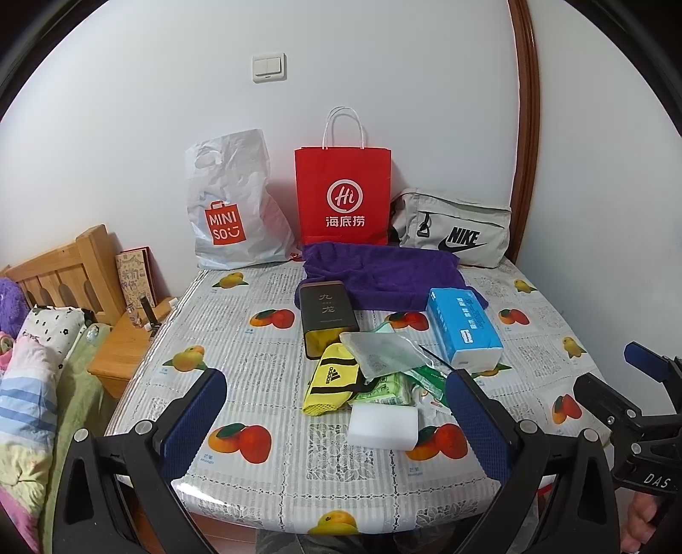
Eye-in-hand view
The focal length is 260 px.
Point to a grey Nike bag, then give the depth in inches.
(454,228), 24.0 in

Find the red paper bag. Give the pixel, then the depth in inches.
(343,196), 23.6 in

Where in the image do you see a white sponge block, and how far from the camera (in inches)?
(382,428), 10.6 in

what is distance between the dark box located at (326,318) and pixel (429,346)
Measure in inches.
7.2

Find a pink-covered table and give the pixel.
no pink-covered table in this image

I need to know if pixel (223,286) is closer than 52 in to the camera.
yes

